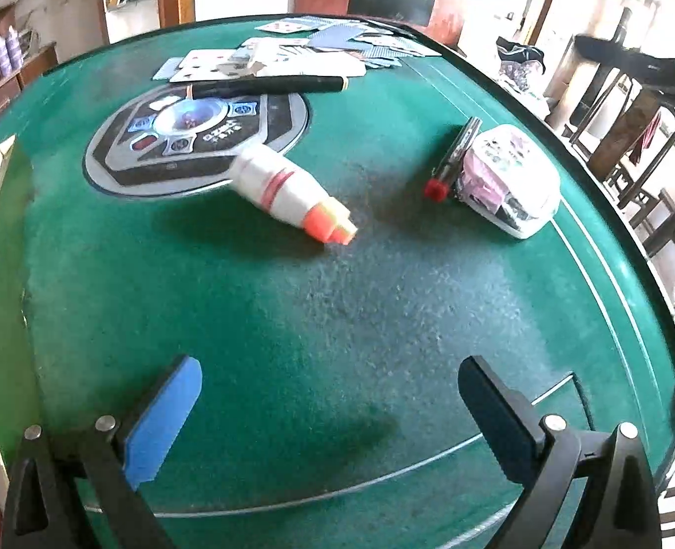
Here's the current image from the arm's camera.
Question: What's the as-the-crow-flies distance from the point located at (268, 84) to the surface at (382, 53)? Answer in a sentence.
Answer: The point located at (268, 84) and the surface at (382, 53) are 20.2 cm apart.

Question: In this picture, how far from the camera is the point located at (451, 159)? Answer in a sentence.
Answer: In camera coordinates, the point located at (451, 159) has a depth of 18.8 cm.

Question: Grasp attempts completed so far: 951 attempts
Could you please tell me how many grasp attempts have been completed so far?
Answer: So far, 951 grasp attempts have been completed.

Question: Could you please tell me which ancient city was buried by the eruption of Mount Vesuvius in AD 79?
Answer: Pompeii

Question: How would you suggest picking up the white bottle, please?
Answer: Grip it gently around its body.

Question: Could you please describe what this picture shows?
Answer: A two-fingered gripper is held over a green table with a white bottle, playing cards, a dark console panel and a few other small items on it.

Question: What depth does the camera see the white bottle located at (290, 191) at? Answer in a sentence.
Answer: The distance between the camera and the white bottle located at (290, 191) comes out to 14.3 cm.

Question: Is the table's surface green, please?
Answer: Yes, it is green.

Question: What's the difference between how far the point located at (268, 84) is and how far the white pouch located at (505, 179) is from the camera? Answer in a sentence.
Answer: The front-to-back separation from the white pouch located at (505, 179) back to the point located at (268, 84) is 6.3 cm.

